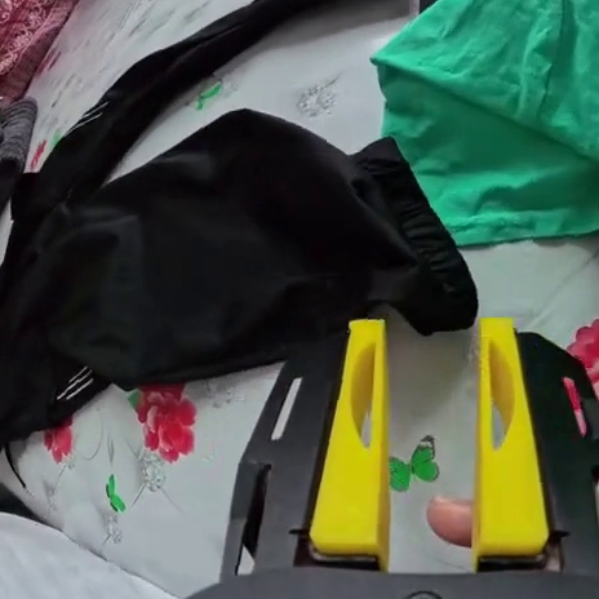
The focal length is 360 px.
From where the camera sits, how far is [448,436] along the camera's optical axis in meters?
0.197

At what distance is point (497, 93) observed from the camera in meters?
0.170

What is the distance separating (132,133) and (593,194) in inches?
20.46

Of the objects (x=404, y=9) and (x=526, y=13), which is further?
(x=404, y=9)

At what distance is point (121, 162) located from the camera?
0.470m

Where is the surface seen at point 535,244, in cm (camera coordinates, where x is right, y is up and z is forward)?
(14.1, 3.7, 18.8)

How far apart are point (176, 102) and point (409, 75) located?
0.332 metres

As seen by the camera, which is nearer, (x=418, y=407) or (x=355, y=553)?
(x=355, y=553)

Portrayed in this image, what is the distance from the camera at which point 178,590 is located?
12.05 inches

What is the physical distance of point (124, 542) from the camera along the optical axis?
356 millimetres

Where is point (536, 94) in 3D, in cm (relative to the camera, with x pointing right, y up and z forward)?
(12.0, 11.8, 15.2)

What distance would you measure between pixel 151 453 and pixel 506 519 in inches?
14.17

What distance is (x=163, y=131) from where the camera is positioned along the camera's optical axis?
425mm

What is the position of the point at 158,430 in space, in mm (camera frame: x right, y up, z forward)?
(-143, -121, 335)

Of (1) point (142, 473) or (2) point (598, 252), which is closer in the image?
(2) point (598, 252)

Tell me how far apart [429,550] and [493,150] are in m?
0.262

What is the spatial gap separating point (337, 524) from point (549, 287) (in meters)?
0.192

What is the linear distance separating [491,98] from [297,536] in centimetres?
22.7

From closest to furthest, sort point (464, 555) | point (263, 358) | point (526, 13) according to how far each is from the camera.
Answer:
1. point (526, 13)
2. point (464, 555)
3. point (263, 358)

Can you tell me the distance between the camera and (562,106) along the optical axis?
14.4 centimetres

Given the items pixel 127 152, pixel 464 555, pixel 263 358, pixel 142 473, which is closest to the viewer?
pixel 464 555

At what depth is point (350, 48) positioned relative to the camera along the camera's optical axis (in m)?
0.295

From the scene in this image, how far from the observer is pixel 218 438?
0.956 ft
